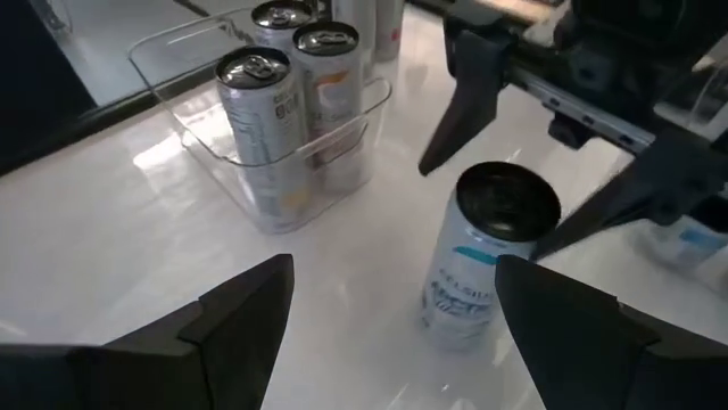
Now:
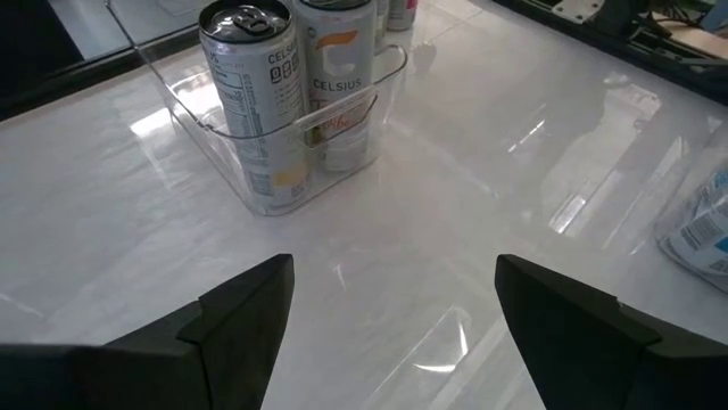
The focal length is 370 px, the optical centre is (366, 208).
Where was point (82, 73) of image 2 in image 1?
[99, 117]
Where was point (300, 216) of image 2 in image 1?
[305, 234]
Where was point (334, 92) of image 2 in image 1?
[330, 123]
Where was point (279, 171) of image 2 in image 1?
[285, 194]
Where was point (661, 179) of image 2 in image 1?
hidden
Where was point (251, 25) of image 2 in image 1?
[259, 72]
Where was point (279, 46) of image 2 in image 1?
[282, 88]
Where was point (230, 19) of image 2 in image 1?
[240, 68]
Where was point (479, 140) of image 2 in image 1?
[464, 156]
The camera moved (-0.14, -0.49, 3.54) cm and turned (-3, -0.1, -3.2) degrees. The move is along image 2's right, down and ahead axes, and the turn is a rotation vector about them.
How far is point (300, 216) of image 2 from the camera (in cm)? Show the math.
Same point in image 1: (305, 234)
Lens distortion: small
Without the rotation = (305, 234) rotated by (3, 0.1, 3.2) degrees = (305, 211)
Parallax in x = 305 - 300 = 5 px, too small to triangulate
Depth ~ 32.8 cm
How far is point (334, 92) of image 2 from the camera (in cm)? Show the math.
Same point in image 1: (330, 123)
Lens distortion: small
Without the rotation = (330, 123) rotated by (3, 0.1, 3.2) degrees = (336, 100)
Parallax in y = 100 - 92 = 8 px, too small to triangulate
Depth ~ 27.3 cm
